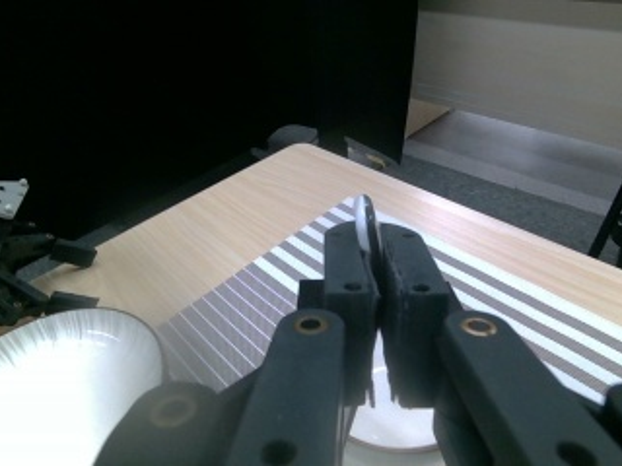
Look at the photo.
**Estimate the distance from the camera to pixel <391, 169>. In cm, please. Roughly is fine. Leave out the unit.**
180

**Estimate the distance from the camera to pixel <551, 74>. In cm, please. Roughly is fine. Leave out the unit.**
132

**Estimate the distance from the camera to pixel <387, 146>. In cm, please. Roughly is fine. Leave out the unit.**
155

**Estimate the distance from the camera to pixel <438, 303>. In cm, please. Roughly is fine. Leave out the unit.**
8

**Estimate the distance from the camera to pixel <269, 177>. In cm, please. Roughly is fine. Leave out the unit.**
58

**Estimate the distance from the camera to pixel <313, 131>. In cm, please. Roughly is fine. Leave out the unit.**
184

**From this vantage point, how far off is pixel <34, 173> in cm? Roughly is fine. Leave out the unit.**
119

**how far between pixel <313, 131> and pixel <269, 177>
In cm, please. Roughly is fine. Leave out the unit.**
132

